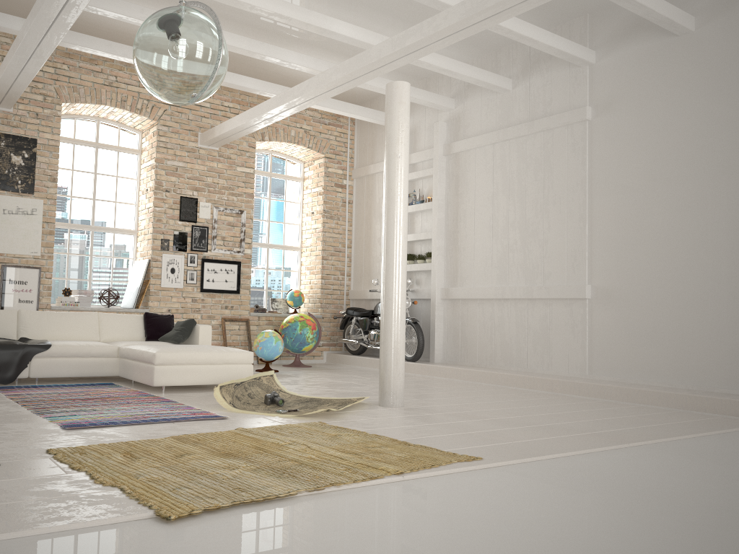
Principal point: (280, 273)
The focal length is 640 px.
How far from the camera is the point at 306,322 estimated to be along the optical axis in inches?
405

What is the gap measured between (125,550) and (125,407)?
3265 mm

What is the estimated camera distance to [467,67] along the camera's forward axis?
8.61 m

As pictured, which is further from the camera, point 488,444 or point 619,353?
point 619,353

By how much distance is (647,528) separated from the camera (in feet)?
8.91

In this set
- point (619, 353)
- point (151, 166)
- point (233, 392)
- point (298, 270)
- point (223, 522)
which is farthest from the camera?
point (298, 270)

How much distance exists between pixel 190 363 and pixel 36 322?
2.20 m

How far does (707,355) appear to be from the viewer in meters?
6.79

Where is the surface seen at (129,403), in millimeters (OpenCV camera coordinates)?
(-1328, 1141, 5649)

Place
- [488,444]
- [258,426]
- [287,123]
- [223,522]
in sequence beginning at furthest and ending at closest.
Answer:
1. [287,123]
2. [258,426]
3. [488,444]
4. [223,522]

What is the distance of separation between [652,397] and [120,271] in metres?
7.43

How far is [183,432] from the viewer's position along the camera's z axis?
4413 millimetres

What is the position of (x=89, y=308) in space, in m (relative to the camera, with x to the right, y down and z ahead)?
(-2.74, 0.50, 9.20)

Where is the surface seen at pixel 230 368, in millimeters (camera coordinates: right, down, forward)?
(-534, 1006, 6844)

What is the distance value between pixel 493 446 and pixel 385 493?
1.48m

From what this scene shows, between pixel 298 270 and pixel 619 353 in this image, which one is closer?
pixel 619 353

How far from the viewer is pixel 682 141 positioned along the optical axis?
7129 millimetres

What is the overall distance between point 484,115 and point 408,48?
357 cm

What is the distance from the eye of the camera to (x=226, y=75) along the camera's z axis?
915cm

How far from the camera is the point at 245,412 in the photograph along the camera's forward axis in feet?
17.5

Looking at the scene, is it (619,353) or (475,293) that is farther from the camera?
(475,293)

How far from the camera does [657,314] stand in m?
7.23

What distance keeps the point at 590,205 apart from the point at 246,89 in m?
4.93
